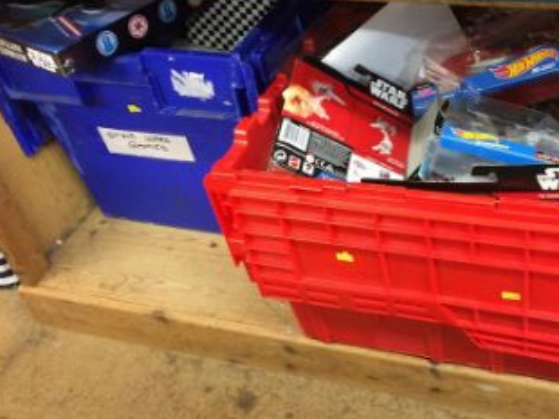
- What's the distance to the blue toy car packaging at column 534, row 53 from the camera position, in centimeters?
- Looks like 130.7 cm.
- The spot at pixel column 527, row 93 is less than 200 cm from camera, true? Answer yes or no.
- Yes
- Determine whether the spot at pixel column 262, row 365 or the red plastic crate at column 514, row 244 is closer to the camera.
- That's the red plastic crate at column 514, row 244.
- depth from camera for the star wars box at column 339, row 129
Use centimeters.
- Approximately 131.8 cm.
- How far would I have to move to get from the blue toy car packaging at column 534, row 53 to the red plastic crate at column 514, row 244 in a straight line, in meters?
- My estimate is 0.277 m.
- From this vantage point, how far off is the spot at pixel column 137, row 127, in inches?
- 58.3 in from the camera.
